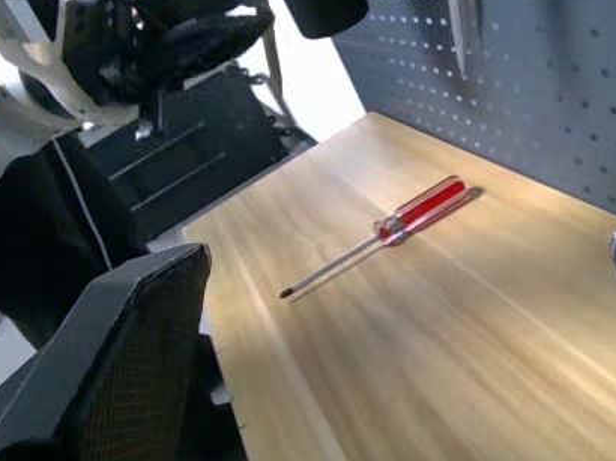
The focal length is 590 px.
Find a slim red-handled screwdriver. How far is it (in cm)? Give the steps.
Location: (415, 215)
Edge pixels: (282, 298), (465, 184)
Span in the image = sqrt((465 - 282)^2 + (298 - 184)^2) = 216 px
Actual span ≈ 18.1 cm
Depth = focal length * actual span / span in the image = 590 * 18.1 / 216 = 49.4 cm
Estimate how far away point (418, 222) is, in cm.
49.2
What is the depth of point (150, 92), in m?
0.330
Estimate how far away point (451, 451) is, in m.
0.299
